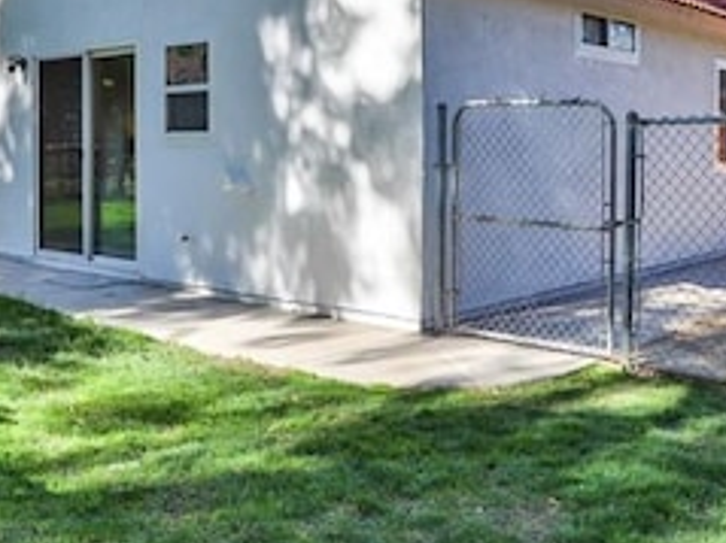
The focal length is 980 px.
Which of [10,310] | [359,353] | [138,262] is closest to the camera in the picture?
[359,353]

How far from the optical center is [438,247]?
7303 millimetres

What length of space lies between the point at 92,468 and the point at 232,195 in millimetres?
4471

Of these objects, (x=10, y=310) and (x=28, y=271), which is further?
(x=28, y=271)

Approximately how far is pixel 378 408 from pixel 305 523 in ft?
5.28

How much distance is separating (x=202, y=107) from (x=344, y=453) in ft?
16.2

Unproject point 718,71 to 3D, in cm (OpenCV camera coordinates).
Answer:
(438, -248, 1180)

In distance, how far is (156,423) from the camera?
5007mm

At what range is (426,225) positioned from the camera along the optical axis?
7.22m

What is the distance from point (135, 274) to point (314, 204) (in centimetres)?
253

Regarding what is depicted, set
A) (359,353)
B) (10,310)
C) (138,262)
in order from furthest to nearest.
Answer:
(138,262)
(10,310)
(359,353)

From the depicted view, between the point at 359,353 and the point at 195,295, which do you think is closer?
the point at 359,353

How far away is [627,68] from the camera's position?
976 centimetres

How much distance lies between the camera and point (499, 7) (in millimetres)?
7767

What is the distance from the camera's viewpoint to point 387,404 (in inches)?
213

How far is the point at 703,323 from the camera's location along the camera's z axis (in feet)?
25.2

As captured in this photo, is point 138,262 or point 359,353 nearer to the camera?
point 359,353

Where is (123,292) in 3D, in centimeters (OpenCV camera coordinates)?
(-216, 16, 900)

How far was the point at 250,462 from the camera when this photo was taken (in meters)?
4.46

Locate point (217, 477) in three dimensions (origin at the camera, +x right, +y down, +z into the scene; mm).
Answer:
(-605, 840, 4256)

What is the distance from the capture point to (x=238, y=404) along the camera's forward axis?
537cm

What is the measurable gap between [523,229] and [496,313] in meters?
0.79

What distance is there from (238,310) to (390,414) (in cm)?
318
